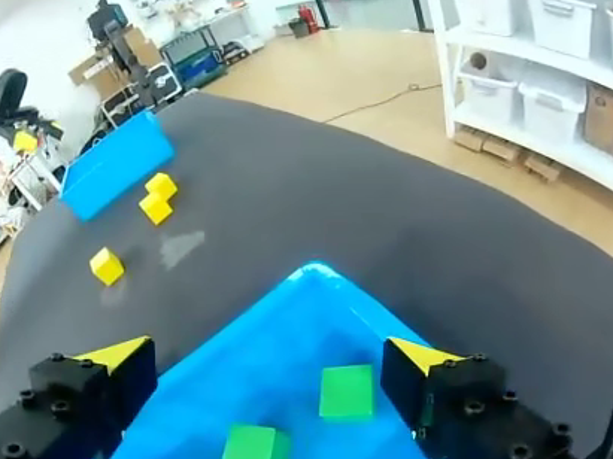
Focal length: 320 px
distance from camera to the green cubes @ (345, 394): 0.156m
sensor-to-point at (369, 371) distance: 0.161m
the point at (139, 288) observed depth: 0.318m
